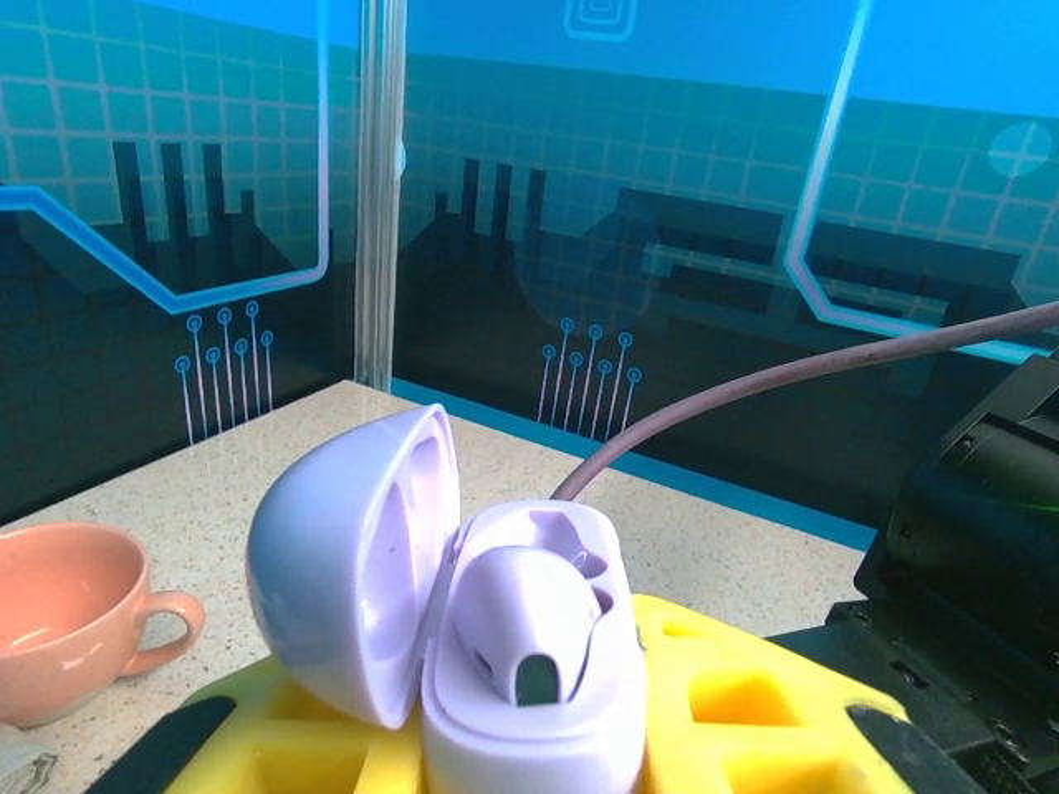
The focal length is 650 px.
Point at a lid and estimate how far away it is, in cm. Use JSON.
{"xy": [369, 508], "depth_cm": 5.6}
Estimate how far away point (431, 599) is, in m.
0.069
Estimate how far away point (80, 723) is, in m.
0.370
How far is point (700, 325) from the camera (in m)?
0.705
